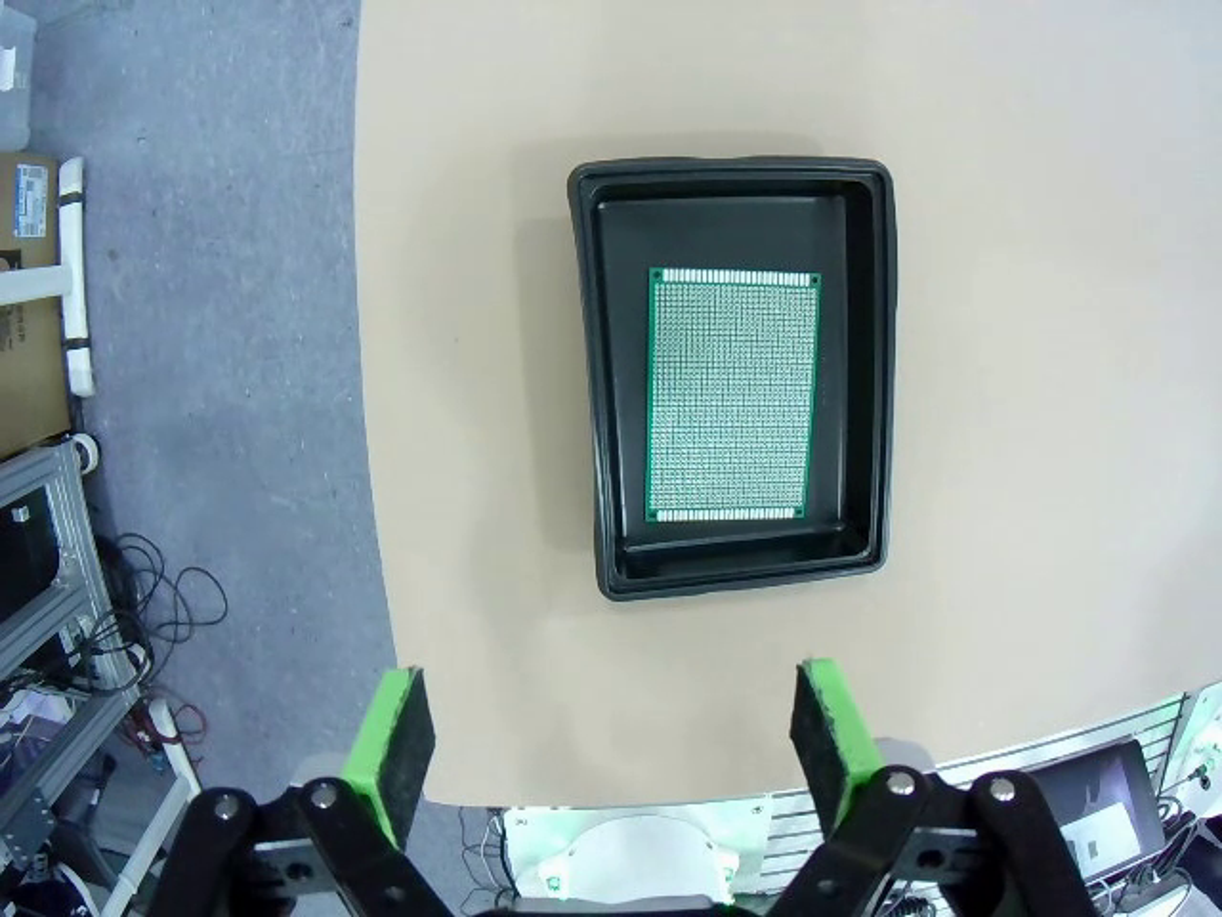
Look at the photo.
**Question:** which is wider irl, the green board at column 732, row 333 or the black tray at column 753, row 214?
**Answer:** the black tray

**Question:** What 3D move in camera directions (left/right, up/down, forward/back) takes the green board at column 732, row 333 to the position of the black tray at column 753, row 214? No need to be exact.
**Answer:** right by 0.01 m; up by 0.05 m; back by 0.02 m

